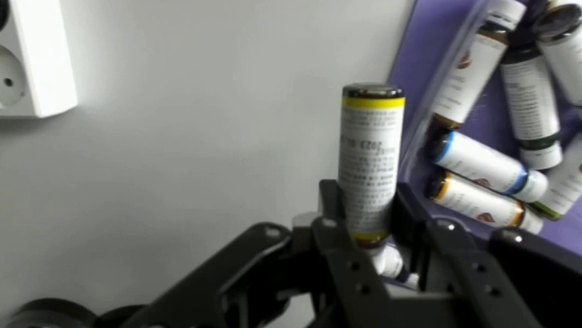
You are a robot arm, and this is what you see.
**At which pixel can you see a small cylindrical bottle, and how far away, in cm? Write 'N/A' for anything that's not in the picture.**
(371, 151), 15 cm

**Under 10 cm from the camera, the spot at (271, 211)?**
no

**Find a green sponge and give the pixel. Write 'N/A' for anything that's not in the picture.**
N/A

